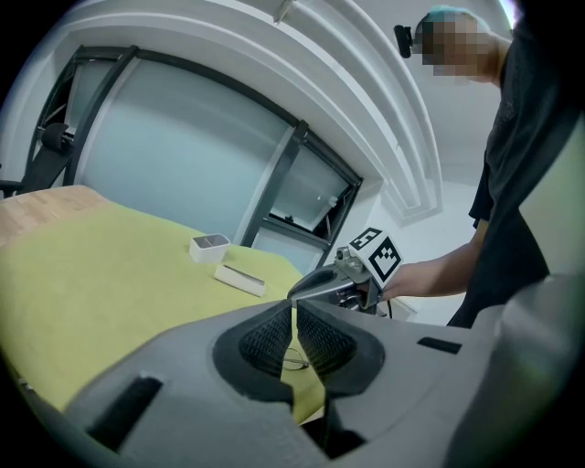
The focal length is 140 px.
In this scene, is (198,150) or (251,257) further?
(198,150)

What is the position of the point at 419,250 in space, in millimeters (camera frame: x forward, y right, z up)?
(1474, 1724, -254)

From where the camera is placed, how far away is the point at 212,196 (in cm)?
93.9

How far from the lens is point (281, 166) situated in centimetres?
102.2

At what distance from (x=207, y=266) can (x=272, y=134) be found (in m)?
1.079

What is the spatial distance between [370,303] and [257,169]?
111.9 centimetres

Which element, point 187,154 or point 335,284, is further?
point 187,154

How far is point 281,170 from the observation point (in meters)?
1.032

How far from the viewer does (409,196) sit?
1.502 metres

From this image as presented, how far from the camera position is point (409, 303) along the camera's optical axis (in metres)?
1.049

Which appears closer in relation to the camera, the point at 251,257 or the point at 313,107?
the point at 251,257

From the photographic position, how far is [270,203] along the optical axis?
1.065 meters

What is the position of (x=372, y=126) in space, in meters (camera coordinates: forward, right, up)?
(0.869, 0.657, 0.866)

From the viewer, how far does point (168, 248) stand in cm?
38.8

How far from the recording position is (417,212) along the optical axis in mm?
1618

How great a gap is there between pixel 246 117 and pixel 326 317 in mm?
1266

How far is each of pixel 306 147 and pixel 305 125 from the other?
21.9cm

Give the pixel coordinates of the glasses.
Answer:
[291,361]
